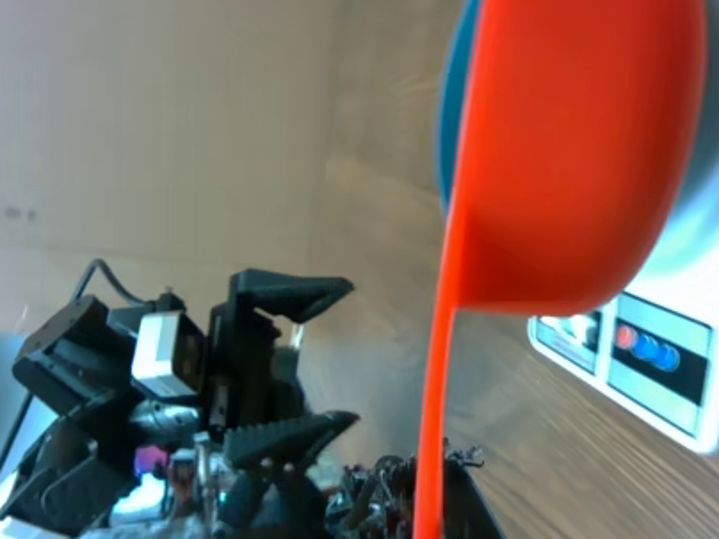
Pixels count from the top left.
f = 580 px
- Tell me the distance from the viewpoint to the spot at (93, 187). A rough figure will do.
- 97 cm
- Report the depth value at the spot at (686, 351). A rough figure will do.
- 25 cm
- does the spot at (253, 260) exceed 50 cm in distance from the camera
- yes
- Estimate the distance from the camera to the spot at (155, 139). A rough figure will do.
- 97 cm
